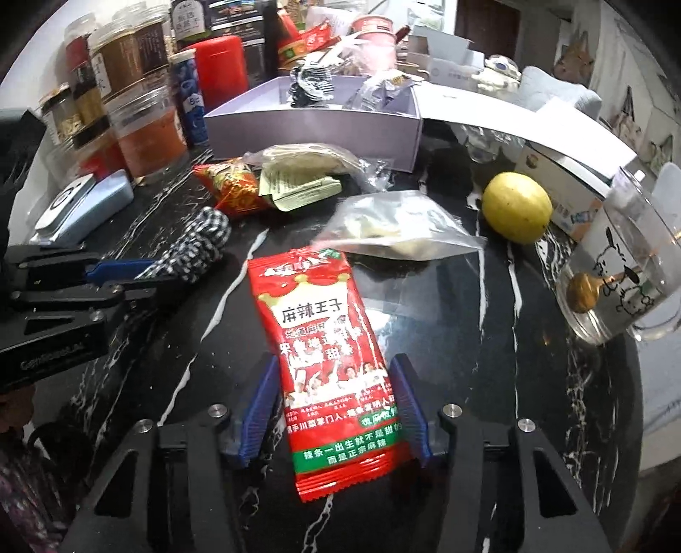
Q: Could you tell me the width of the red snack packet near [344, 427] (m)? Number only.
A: 0.047
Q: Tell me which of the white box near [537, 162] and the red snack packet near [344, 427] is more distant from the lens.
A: white box
